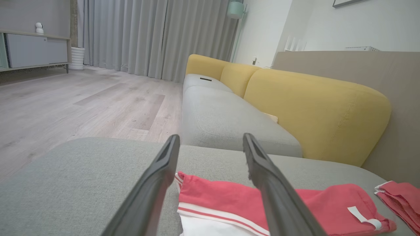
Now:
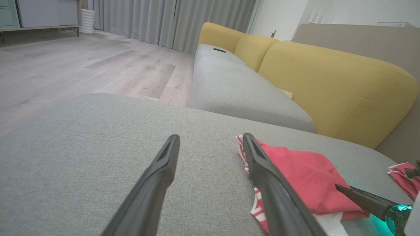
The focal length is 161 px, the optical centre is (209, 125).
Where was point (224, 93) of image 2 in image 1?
[212, 124]
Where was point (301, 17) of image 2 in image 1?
[277, 46]
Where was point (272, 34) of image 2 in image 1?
[253, 62]
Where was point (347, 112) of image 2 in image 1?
[330, 133]
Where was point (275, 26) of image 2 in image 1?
[255, 54]
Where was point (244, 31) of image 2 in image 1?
[228, 60]
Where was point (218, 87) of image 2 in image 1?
[206, 118]
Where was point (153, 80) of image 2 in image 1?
[143, 112]
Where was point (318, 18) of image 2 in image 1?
[292, 46]
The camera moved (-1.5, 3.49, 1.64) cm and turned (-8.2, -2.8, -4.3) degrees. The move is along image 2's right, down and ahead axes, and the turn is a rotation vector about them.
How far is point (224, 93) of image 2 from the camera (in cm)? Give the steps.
In image 1: (212, 124)
Lens distortion: small
Without the rotation = (212, 124) rotated by (8.2, 2.8, 4.3) degrees = (221, 101)
Shift in y = 101 - 93 = 8 px, too small to triangulate
Estimated depth: about 70.9 cm
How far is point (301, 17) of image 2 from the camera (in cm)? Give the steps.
In image 1: (277, 46)
Lens distortion: small
Without the rotation = (277, 46) rotated by (8.2, 2.8, 4.3) degrees = (300, 19)
Shift in y = 19 - 17 = 2 px, too small to triangulate
Estimated depth: about 162.4 cm
